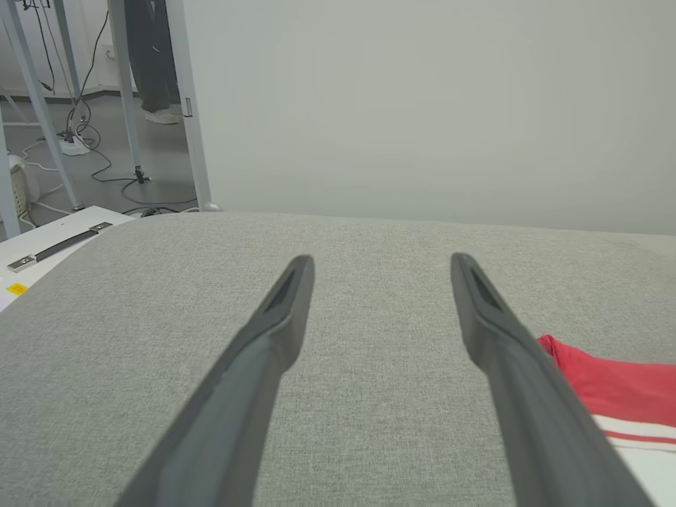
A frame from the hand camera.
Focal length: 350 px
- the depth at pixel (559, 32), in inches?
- I'd estimate 19 inches.
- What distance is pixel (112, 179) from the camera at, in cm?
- Depth: 132 centimetres.
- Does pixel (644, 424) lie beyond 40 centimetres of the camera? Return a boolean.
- False
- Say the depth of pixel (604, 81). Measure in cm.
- About 51 centimetres.
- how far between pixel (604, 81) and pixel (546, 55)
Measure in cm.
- Looks like 11 centimetres.
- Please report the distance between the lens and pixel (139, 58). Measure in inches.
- Around 71 inches.
